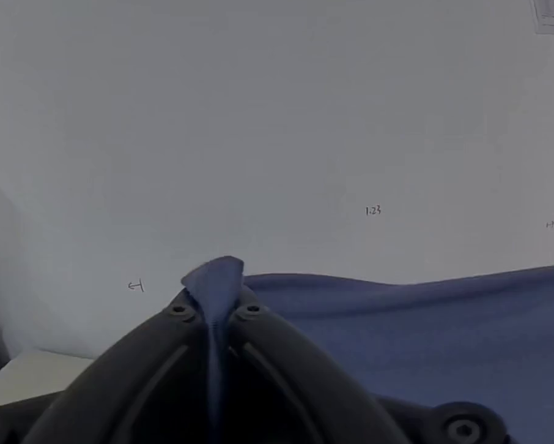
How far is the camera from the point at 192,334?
91 mm

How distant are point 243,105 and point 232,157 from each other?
129mm

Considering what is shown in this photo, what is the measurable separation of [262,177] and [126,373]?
78.5cm

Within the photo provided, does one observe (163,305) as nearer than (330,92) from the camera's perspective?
No

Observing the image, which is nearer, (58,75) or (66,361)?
(58,75)

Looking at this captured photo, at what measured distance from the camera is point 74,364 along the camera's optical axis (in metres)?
0.905

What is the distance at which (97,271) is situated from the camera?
36.62 inches

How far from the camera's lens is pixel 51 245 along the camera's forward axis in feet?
2.985

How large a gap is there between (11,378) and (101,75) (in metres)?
0.926

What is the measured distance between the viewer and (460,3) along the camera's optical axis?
0.708 m

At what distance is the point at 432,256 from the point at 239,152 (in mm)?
589

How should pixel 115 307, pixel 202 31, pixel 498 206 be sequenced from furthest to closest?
pixel 115 307 → pixel 498 206 → pixel 202 31

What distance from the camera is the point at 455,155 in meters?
0.830

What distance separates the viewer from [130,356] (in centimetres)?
7.6

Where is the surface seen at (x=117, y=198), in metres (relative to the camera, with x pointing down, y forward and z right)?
(-0.050, 0.859, -0.422)

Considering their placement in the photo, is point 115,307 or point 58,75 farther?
point 115,307

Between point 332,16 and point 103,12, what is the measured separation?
594 mm

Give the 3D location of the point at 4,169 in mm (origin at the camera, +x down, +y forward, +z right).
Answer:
(-119, 835, -826)

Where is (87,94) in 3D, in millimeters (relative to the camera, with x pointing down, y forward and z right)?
(-321, 769, -493)

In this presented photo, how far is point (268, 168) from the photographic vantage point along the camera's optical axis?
0.834m

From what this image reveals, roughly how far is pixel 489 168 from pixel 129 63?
98.9 centimetres

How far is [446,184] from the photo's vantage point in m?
0.853

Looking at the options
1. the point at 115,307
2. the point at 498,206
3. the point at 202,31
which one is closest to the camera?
the point at 202,31
